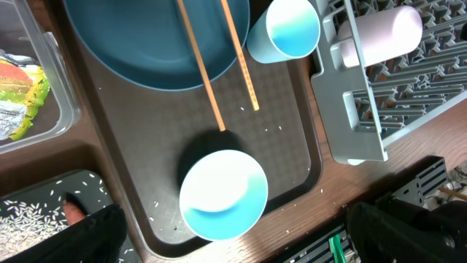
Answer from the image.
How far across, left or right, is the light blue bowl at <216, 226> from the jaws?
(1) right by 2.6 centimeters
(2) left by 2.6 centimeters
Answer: (2)
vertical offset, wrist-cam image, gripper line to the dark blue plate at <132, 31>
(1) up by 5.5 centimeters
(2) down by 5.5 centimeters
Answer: (1)
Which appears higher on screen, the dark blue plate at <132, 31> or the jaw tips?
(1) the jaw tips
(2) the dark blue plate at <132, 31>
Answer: (2)
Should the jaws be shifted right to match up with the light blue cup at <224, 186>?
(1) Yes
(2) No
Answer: (2)
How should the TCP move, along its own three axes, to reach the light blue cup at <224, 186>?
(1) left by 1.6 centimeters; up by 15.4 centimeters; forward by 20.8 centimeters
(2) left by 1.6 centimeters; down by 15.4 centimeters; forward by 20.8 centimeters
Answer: (2)
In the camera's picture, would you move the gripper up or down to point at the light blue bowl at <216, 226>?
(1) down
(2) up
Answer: (1)
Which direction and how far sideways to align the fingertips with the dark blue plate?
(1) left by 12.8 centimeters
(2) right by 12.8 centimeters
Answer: (1)
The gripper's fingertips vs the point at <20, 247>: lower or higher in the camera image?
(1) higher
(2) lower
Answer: (1)
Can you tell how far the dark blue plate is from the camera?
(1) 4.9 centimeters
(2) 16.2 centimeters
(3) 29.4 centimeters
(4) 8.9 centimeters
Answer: (3)
